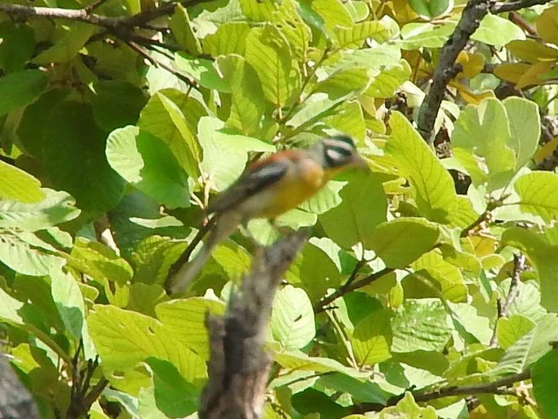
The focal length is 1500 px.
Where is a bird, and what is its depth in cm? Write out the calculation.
Location: (271, 193)
Opposite edges: (170, 287), (350, 137)
Span in pixels = √((350 − 170)² + (287 − 137)²) = 234 px
True span ≈ 14.5 cm
Distance from the camera = focal length × true span / span in pixels = 1500 × 14.5 / 234 = 92.9 cm
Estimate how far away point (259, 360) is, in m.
0.667
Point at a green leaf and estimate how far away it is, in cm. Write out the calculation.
Location: (138, 343)
Opposite edges: (87, 322), (205, 368)
Span in pixels = √((205 − 87)² + (368 − 322)²) = 127 px
True span ≈ 7.1 cm
Distance from the camera = focal length × true span / span in pixels = 1500 × 7.1 / 127 = 83.9 cm
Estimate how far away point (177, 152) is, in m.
0.958
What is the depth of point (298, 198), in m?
0.930
